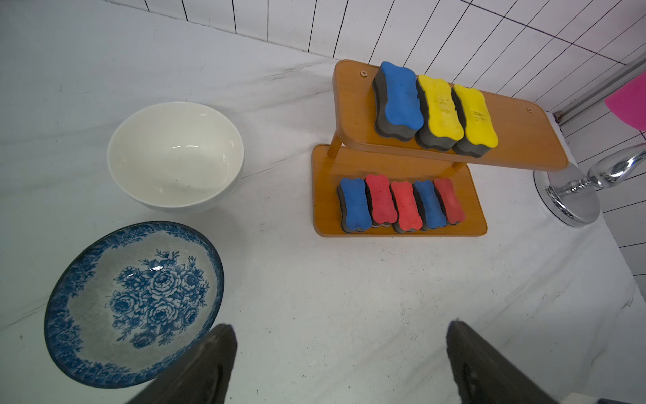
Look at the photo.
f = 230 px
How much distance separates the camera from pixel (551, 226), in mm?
438
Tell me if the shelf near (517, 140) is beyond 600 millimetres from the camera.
no
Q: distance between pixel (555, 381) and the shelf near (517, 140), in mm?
330
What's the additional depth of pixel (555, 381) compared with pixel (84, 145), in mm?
58
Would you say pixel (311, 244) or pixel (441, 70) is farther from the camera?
pixel (441, 70)
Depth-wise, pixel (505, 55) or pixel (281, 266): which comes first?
pixel (281, 266)
